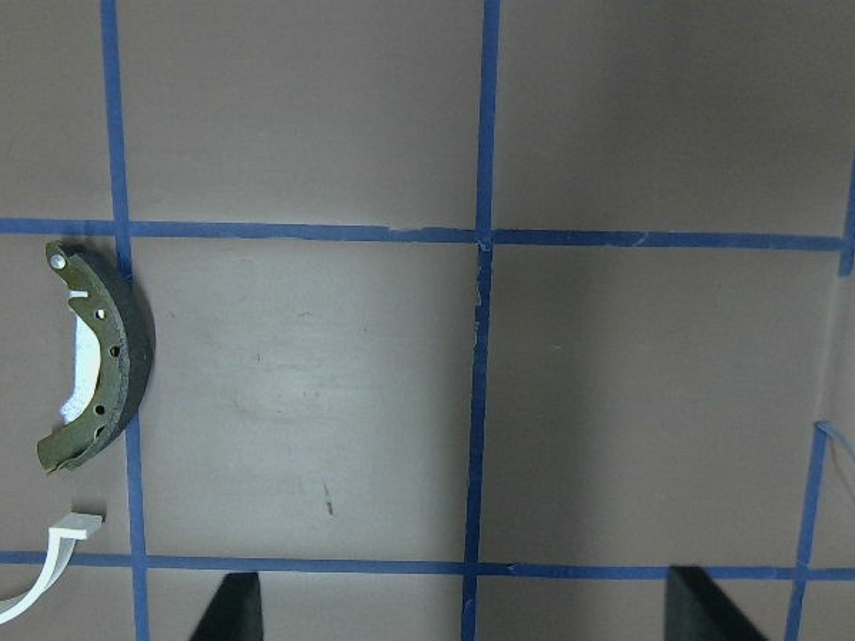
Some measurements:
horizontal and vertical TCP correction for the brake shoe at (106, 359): 21 centimeters left, then 2 centimeters up
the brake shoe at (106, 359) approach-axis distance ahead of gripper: 28 centimeters
